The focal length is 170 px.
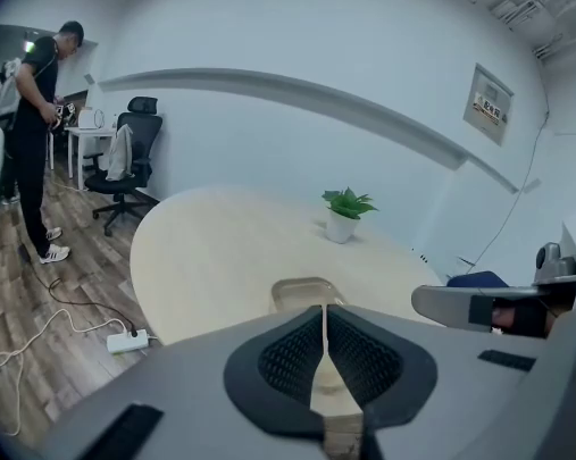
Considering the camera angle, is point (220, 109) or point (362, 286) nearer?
point (362, 286)

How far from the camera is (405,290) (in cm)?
38.2

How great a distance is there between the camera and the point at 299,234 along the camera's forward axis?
0.54 metres

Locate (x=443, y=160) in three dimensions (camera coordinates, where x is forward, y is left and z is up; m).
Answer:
(0.957, -1.217, 0.560)

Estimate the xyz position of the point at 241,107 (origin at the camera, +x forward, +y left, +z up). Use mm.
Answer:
(1231, 416, 997)

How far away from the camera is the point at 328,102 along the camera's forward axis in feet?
3.49

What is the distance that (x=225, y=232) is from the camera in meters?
0.44

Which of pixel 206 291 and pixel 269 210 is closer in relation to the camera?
pixel 206 291

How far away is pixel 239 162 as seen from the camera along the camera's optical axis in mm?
1409

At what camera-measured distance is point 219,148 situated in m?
1.40

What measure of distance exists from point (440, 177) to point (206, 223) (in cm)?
159.2

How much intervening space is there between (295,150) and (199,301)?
1255 millimetres

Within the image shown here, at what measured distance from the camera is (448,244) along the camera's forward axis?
3.621 ft

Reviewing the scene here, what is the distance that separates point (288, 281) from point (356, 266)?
0.879 feet

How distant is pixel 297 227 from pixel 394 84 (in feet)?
3.89

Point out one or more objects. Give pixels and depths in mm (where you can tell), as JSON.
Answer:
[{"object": "person", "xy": [35, 128]}, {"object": "container", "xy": [299, 291], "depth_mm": 259}]

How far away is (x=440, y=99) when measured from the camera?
708mm

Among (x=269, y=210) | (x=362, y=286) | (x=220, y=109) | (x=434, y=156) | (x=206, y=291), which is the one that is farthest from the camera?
(x=220, y=109)
